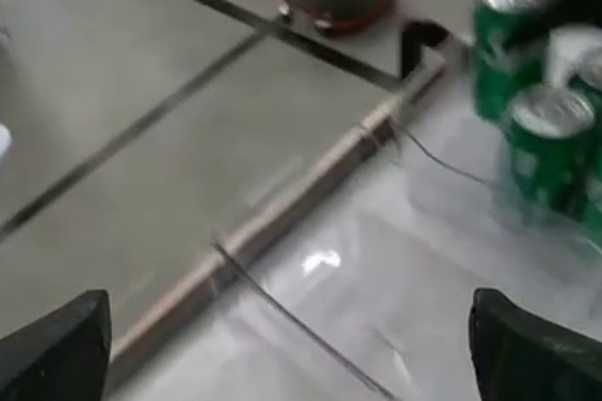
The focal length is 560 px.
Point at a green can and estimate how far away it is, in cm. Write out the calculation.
Position in the image: (549, 117)
Opposite edges: (532, 210), (556, 88)
Apparent span = √((556 − 532)² + (210 − 88)²) = 124 px
True span ≈ 10.0 cm
Depth = focal length × true span / apparent span = 560 × 10.0 / 124 = 45.2 cm
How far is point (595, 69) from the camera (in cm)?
43.3
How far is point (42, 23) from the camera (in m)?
2.776
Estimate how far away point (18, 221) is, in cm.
198.3
